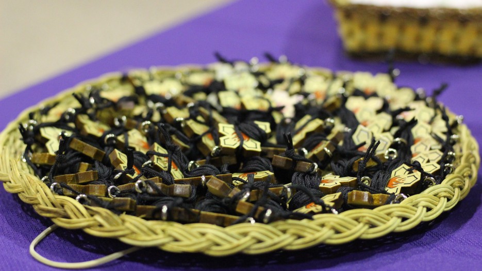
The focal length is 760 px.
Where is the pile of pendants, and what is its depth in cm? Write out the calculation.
Position in the image: (242, 144)
Opposite edges: (26, 147), (455, 141)
Apparent size = √((455 - 26)² + (147 - 141)²) = 429 px
Physical size ≈ 32.4 cm
Depth = focal length × physical size / apparent size = 760 × 32.4 / 429 = 57.4 cm
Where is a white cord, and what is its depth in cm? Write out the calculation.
Position in the image: (74, 264)
Opposite edges: (29, 250), (143, 248)
Apparent size = √((143 - 29)² + (250 - 248)²) = 114 px
Physical size ≈ 7.4 cm
Depth = focal length × physical size / apparent size = 760 × 7.4 / 114 = 49.3 cm
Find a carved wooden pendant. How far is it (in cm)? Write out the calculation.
Position in the image: (319, 208)
Opposite edges: (294, 211), (342, 197)
Apparent size = √((342 - 294)² + (211 - 197)²) = 50 px
Physical size ≈ 3.3 cm
Depth = focal length × physical size / apparent size = 760 × 3.3 / 50 = 50.2 cm
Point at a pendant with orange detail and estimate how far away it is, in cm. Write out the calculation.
Position in the image: (235, 141)
Opposite edges: (219, 140), (270, 131)
Apparent size = √((270 - 219)² + (140 - 131)²) = 52 px
Physical size ≈ 3.8 cm
Depth = focal length × physical size / apparent size = 760 × 3.8 / 52 = 55.5 cm
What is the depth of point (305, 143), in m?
0.576
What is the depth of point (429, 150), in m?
0.569
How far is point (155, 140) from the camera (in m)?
0.589
